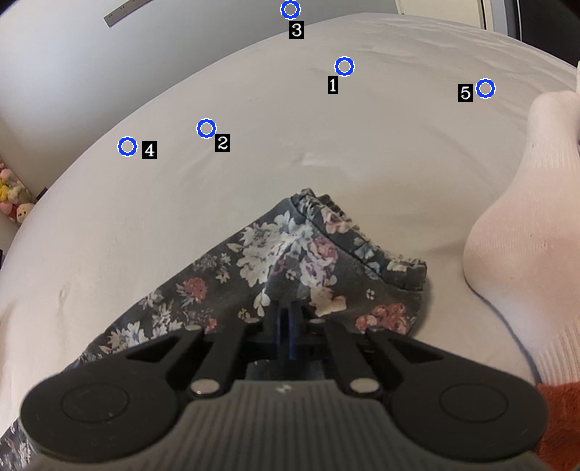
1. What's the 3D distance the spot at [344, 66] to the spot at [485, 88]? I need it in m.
0.229 metres
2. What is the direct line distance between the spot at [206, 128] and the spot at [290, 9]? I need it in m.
1.447 metres
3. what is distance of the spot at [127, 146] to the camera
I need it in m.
0.495 metres
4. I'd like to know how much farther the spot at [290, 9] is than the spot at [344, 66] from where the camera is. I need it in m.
0.807 metres
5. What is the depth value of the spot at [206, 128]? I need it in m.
0.377 metres
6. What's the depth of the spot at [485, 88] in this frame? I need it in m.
0.240 metres
